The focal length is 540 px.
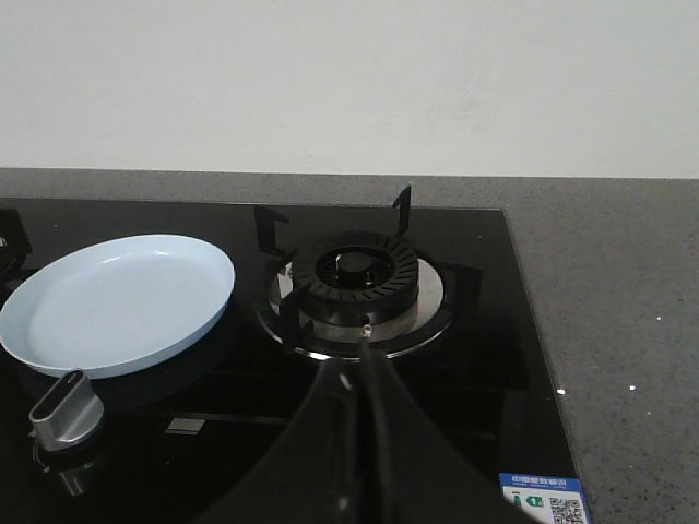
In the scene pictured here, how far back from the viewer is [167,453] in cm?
33.9

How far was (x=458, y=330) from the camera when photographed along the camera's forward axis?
430 mm

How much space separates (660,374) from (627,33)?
388 mm

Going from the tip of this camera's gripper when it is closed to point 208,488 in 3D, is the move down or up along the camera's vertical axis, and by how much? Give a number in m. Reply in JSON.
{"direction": "down", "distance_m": 0.108}

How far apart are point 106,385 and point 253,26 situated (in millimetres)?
436

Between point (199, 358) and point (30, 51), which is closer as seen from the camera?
point (199, 358)

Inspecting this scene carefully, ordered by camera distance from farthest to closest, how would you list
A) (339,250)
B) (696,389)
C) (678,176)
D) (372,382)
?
(678,176)
(339,250)
(696,389)
(372,382)

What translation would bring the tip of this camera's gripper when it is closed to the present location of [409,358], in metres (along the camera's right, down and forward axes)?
(0.044, 0.050, 0.286)

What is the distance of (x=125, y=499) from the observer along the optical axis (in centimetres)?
31.4

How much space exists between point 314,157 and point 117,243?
28.8 cm

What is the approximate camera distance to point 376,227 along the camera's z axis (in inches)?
22.70

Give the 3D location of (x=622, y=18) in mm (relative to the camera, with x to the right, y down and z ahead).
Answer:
(296, -248, 581)

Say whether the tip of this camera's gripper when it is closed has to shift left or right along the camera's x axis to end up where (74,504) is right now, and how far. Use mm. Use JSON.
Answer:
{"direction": "left", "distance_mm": 159}

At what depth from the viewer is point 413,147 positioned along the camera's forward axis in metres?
0.692

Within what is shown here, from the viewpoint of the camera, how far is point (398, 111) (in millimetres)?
667

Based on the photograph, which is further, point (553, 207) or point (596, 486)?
point (553, 207)

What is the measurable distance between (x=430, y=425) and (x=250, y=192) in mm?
600

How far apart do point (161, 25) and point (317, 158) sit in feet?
0.796

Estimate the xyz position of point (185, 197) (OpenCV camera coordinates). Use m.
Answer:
(-0.196, -0.064, 0.656)

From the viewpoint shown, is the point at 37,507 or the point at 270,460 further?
the point at 37,507

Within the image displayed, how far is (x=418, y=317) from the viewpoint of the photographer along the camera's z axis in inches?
16.98

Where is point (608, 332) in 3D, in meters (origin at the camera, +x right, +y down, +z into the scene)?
(0.210, 0.066, 0.432)

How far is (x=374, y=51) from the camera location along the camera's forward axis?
63.0 centimetres

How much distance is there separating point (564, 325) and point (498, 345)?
0.222ft

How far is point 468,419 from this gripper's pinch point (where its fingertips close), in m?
0.262

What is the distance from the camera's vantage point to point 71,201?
0.649 metres

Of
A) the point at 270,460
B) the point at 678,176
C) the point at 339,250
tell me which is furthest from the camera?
the point at 678,176
